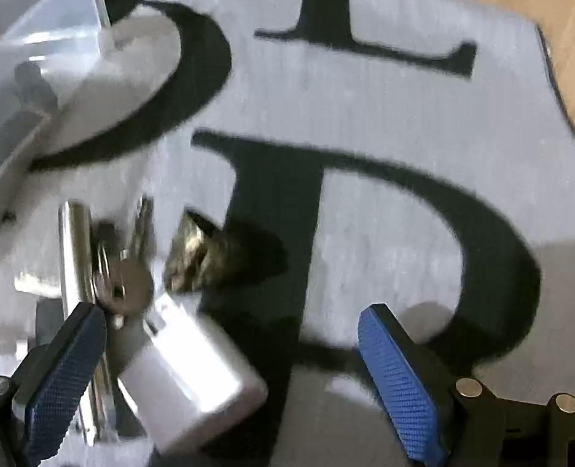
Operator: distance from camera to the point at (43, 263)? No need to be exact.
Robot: 151 mm
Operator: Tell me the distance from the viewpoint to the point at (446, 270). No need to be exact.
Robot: 160 mm
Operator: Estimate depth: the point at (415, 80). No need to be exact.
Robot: 233 mm
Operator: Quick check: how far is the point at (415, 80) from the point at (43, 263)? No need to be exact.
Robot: 248 mm
